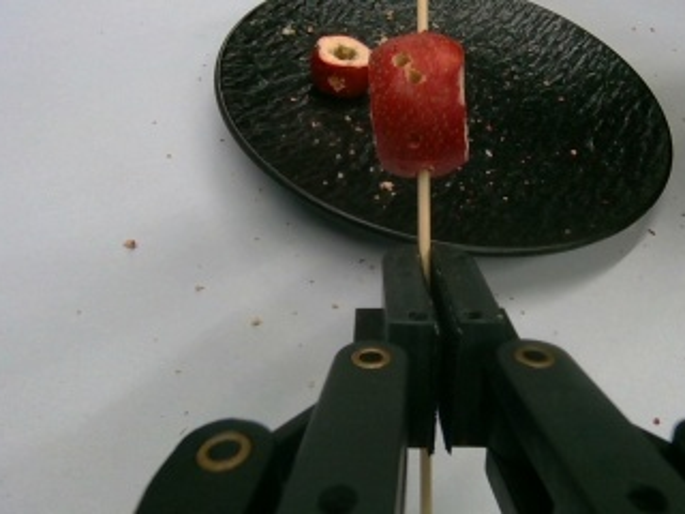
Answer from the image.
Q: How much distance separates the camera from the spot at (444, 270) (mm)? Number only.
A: 90
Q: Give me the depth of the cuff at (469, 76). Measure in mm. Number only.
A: Not visible
